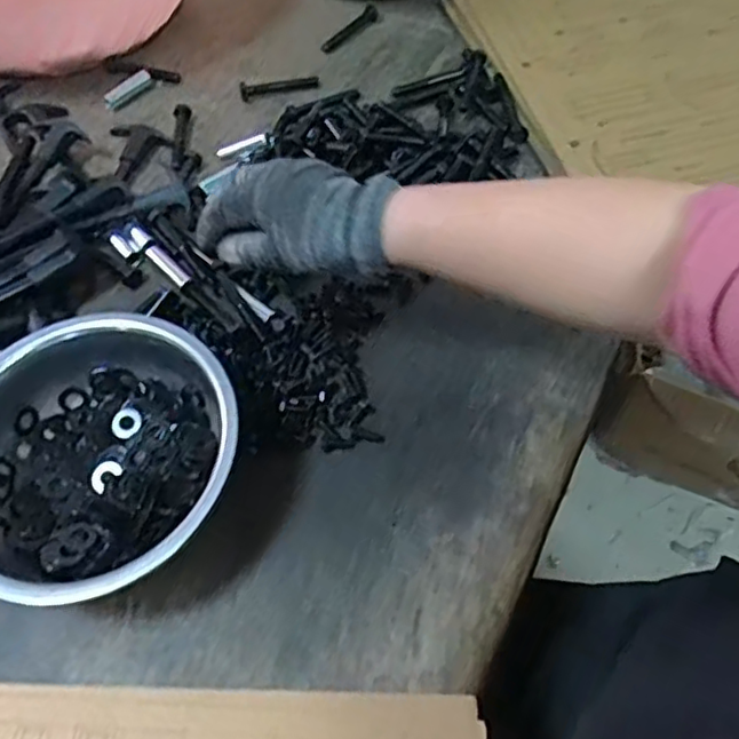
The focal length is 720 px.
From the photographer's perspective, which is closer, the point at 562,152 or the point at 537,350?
the point at 537,350

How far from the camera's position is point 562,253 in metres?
0.368

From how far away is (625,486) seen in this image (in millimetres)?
1259

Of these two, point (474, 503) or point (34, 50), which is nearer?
point (474, 503)

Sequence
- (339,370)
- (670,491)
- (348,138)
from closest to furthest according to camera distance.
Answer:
(339,370), (348,138), (670,491)

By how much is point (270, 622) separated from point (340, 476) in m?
0.098

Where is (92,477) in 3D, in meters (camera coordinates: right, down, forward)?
(-0.179, 0.070, 0.475)

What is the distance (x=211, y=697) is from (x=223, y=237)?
268mm

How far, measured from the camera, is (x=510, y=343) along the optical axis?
1.729ft

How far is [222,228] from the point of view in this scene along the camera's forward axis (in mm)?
456

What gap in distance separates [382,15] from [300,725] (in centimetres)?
68.7

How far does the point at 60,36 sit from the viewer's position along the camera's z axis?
2.128 feet

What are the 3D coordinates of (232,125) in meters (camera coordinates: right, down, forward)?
(-0.129, -0.230, 0.677)

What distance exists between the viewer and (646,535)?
122.7cm

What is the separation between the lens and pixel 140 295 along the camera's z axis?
56.5cm

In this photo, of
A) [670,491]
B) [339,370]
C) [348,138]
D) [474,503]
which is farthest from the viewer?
[670,491]

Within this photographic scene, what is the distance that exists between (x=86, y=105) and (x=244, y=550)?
48.8cm

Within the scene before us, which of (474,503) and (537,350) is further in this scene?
(537,350)

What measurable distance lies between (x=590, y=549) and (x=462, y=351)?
82.2 cm

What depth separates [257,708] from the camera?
0.393 m

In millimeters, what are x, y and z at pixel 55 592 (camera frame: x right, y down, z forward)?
(-165, 117, 388)

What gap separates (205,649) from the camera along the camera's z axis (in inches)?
16.66

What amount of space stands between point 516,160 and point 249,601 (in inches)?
16.76
